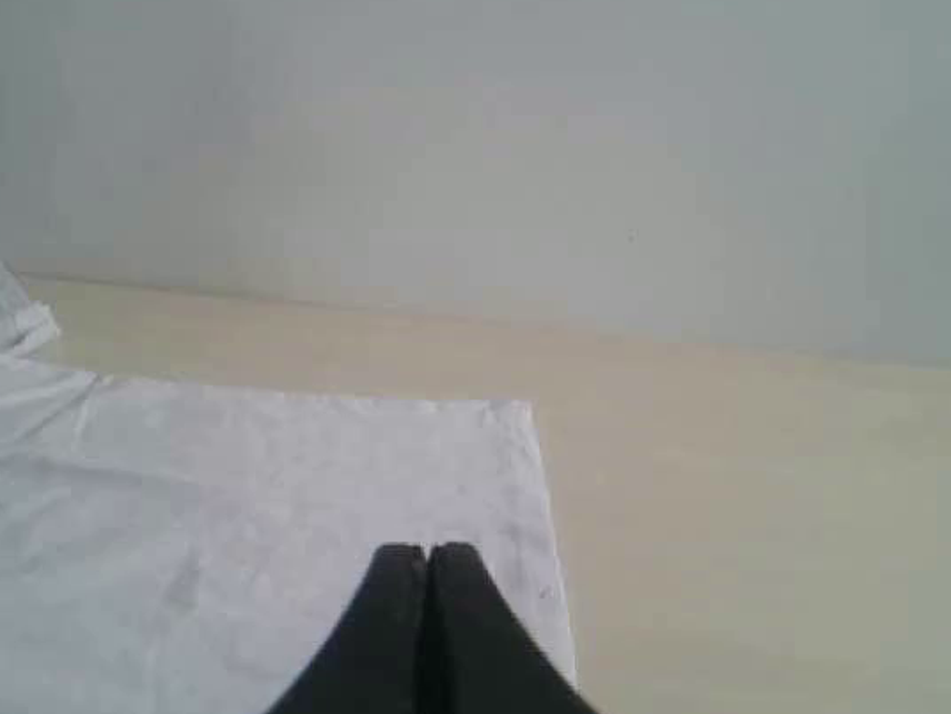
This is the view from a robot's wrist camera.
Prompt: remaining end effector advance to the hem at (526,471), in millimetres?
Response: About 324 millimetres.

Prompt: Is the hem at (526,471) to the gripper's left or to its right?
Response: Right.

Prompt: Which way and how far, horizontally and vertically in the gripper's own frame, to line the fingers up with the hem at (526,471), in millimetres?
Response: 60 millimetres to the right / 150 millimetres down.

